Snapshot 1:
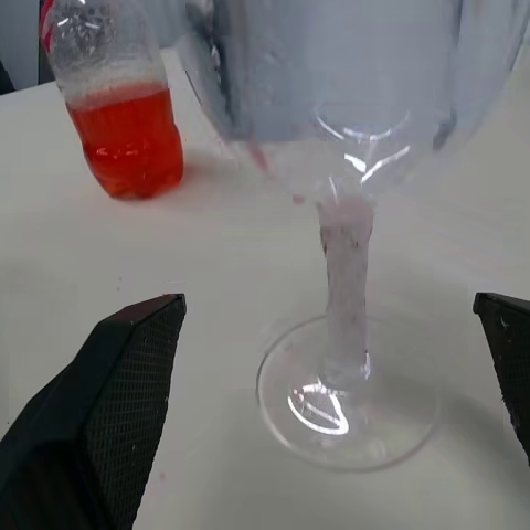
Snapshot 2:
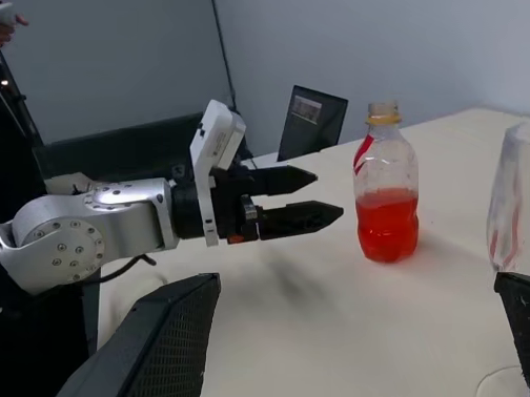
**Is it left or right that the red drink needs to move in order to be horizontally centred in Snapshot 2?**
Left.

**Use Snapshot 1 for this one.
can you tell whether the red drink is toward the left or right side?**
Left.

